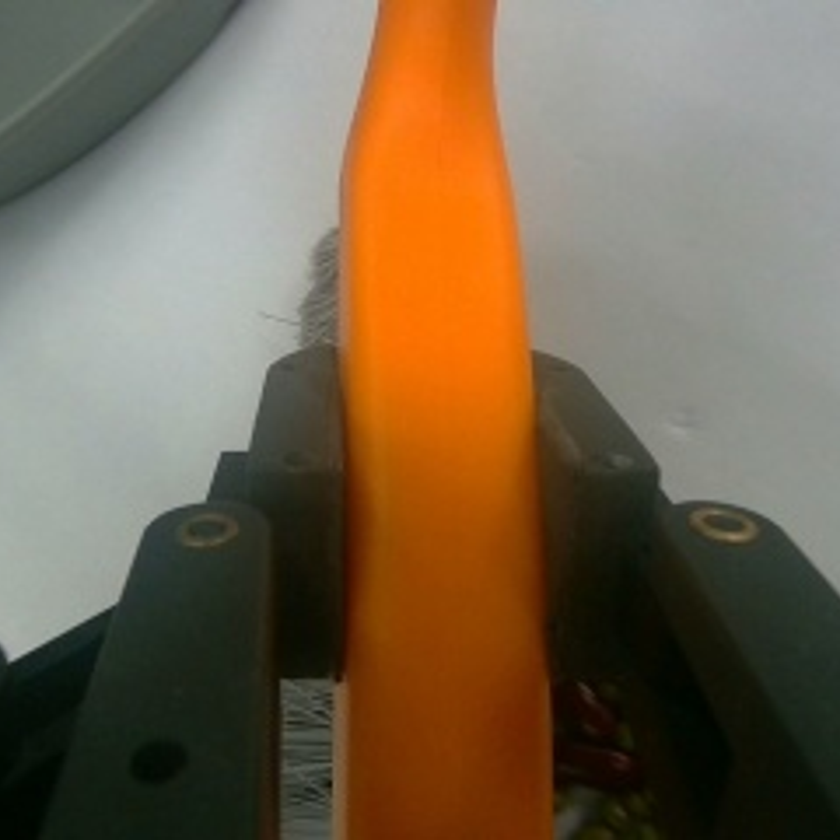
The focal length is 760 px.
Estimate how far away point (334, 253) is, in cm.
16.3
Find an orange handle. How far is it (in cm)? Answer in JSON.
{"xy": [435, 351], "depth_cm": 8.1}
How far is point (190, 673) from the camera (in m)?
0.05
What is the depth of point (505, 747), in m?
0.08
